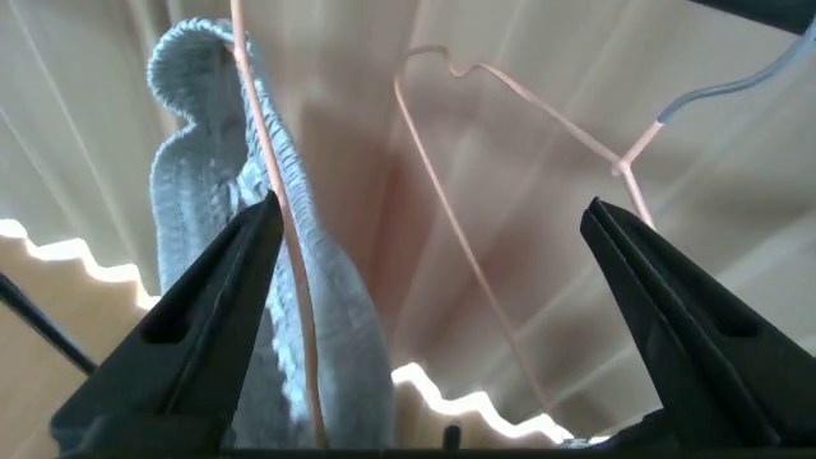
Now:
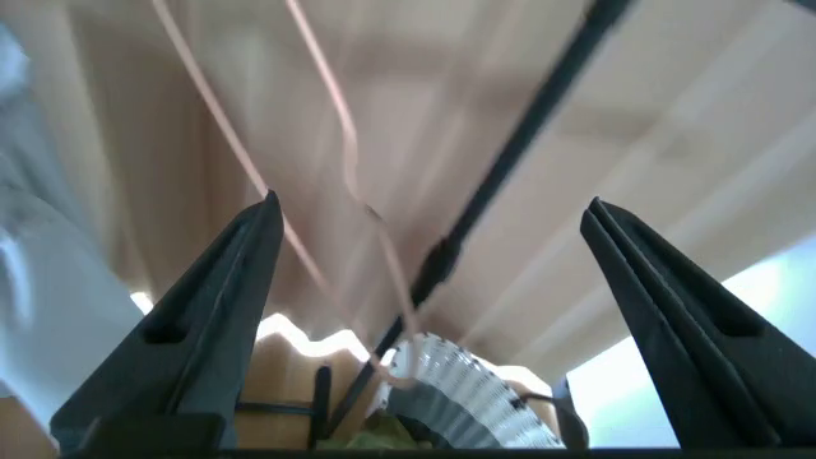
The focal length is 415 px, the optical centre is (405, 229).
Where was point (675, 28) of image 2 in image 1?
out of view
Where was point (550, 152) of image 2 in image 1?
[771, 266]
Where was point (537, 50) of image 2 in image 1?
[788, 164]
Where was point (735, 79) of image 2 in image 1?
out of view
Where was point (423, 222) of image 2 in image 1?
[591, 313]
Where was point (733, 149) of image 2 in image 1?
out of view
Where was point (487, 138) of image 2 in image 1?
[693, 244]
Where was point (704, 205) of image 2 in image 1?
out of view
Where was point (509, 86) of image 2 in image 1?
[738, 197]
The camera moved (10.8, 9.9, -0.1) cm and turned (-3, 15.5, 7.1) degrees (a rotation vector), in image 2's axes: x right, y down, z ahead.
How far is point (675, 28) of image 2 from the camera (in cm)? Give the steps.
Same point in image 1: out of view, so can't triangulate
Depth by eye: about 55.1 cm
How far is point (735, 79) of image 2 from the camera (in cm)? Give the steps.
Same point in image 1: out of view, so can't triangulate
Depth by eye: about 54.7 cm
